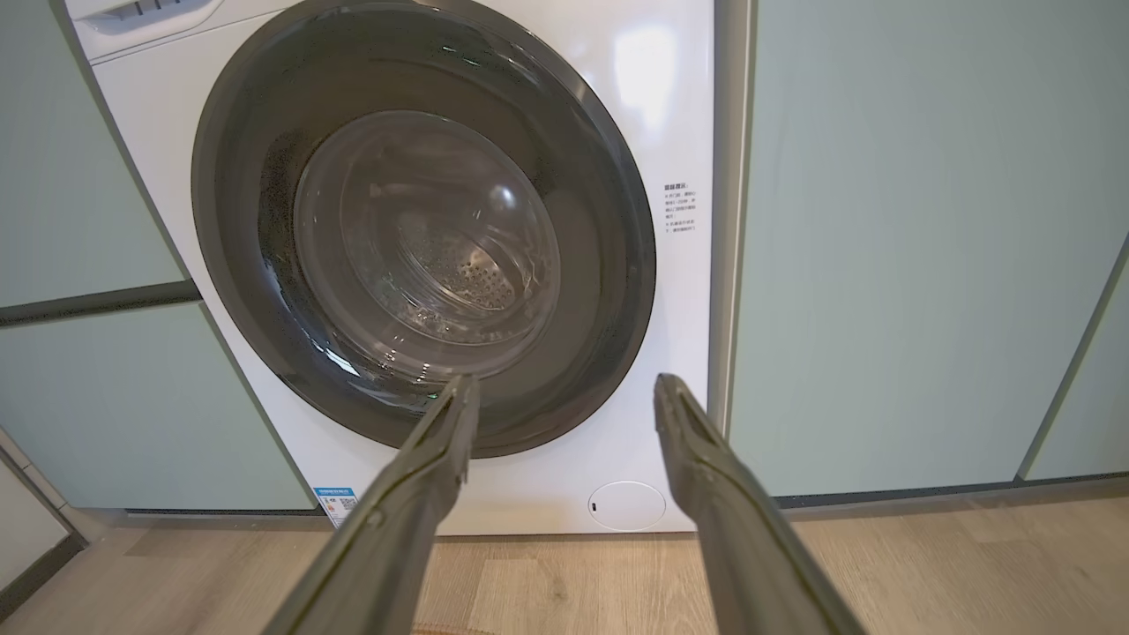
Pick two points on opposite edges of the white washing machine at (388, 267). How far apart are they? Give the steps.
Real span ~ 59.7 cm
Endpoints: (188, 267), (709, 267)
Span in the image = 709 - 188 = 521 px
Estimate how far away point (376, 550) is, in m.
0.066
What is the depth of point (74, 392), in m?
0.636
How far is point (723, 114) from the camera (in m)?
0.407
